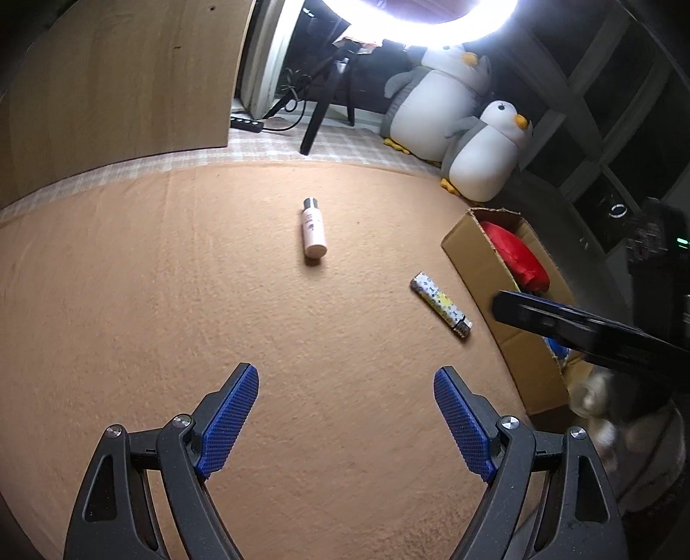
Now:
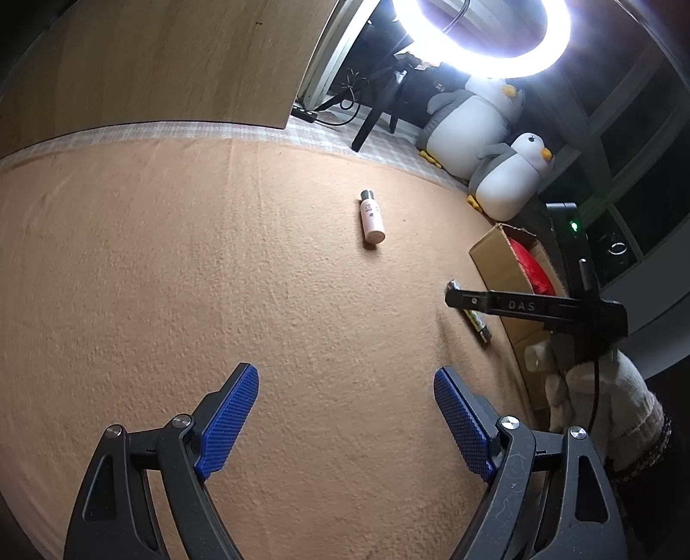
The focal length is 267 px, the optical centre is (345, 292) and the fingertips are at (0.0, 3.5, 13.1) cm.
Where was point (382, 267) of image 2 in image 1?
[327, 284]
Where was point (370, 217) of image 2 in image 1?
[309, 230]
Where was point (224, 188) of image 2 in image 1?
[160, 227]
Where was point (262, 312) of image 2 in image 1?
[195, 355]
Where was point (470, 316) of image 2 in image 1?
[442, 314]
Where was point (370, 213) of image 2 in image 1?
[310, 224]
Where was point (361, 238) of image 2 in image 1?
[302, 254]
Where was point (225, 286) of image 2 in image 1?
[160, 332]
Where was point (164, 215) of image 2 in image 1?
[108, 266]
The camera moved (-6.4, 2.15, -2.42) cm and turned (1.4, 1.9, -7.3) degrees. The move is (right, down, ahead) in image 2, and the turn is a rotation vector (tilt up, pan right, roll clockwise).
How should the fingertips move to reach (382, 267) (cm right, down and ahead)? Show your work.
In image 1: (327, 284)
Lens distortion: small
Without the rotation = (327, 284) rotated by (-1.4, -1.9, 7.3) degrees = (319, 288)
Disparity in x = 319 - 382 = -63 px
Pixels from centre = 319 - 345 = -26 px
Depth = (focal length * move right - pixels from centre * move ahead) / disparity = (267 * (-6.4) - (-26) * (-2.42)) / (-63) = (-1708.8 - 62.92) / (-63) = -1771.72 / (-63) = 28.1 cm
Right of the camera = (x - centre x) * depth / focal length = (382 - 345) * 28.1 / 267 = 3.9 cm
Down from the camera = (y - centre y) * depth / focal length = (267 - 292) * 28.1 / 267 = -2.6 cm
From the fingertips = (right, down, depth) - fingertips = (3.9, -2.6, 28.1) - (0.0, 3.5, 13.1) = (3.9, -6.1, 15.0) cm
Between the fingers? no
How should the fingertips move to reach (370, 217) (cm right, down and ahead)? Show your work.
In image 1: (309, 230)
Lens distortion: small
Without the rotation = (309, 230) rotated by (-1.4, -1.9, 7.3) degrees = (308, 232)
Disparity in x = 308 - 370 = -62 px
Pixels from centre = 308 - 345 = -37 px
Depth = (focal length * move right - pixels from centre * move ahead) / disparity = (267 * (-6.4) - (-37) * (-2.42)) / (-62) = (-1708.8 - 89.54) / (-62) = -1798.34 / (-62) = 29.0 cm
Right of the camera ~ 2.7 cm
Down from the camera ~ -8.4 cm
From the fingertips = (right, down, depth) - fingertips = (2.7, -8.4, 29.0) - (0.0, 3.5, 13.1) = (2.7, -11.9, 15.9) cm
Between the fingers? no
